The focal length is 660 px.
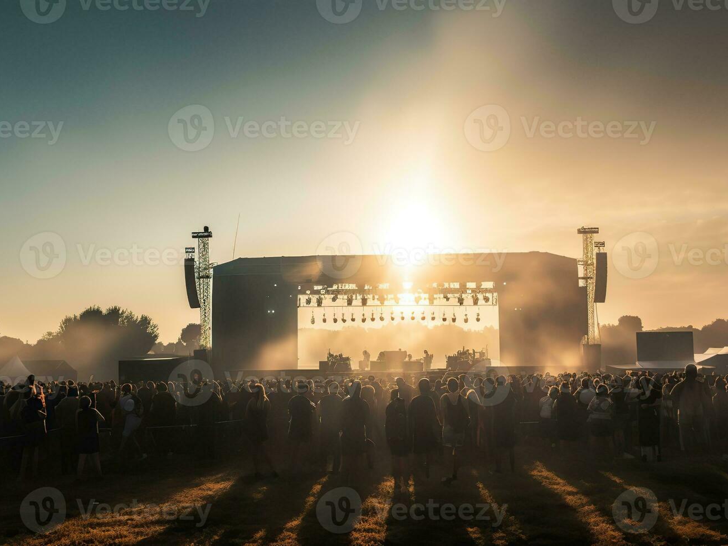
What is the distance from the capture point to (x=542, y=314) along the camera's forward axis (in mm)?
33097

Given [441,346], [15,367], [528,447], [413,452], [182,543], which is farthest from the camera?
[441,346]

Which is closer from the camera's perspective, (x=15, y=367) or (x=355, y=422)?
(x=355, y=422)

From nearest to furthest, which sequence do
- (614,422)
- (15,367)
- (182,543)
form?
(182,543) → (614,422) → (15,367)

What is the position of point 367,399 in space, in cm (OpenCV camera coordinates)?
(7, 260, 1355)

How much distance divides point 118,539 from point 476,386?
7.90 meters

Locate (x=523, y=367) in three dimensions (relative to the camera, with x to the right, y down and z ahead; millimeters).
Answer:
(7521, 4492, 31210)

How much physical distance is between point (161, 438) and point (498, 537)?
27.6 ft

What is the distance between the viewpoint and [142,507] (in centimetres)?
896

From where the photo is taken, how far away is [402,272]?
104 ft

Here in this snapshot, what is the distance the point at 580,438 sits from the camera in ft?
42.2

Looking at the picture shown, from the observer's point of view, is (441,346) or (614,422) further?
(441,346)

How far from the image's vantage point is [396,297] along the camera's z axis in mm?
35244

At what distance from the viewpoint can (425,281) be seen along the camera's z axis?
3190cm

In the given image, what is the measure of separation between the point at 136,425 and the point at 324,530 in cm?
700

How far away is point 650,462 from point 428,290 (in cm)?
2257

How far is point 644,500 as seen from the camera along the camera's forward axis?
28.7 ft

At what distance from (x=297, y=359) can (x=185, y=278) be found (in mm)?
8249

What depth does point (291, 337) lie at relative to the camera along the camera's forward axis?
1394 inches

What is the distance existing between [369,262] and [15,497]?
23207mm

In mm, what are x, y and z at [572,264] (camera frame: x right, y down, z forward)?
(10233, -414, 32469)

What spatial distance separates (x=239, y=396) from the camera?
14.3 meters

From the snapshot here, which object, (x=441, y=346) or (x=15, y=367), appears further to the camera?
(x=441, y=346)
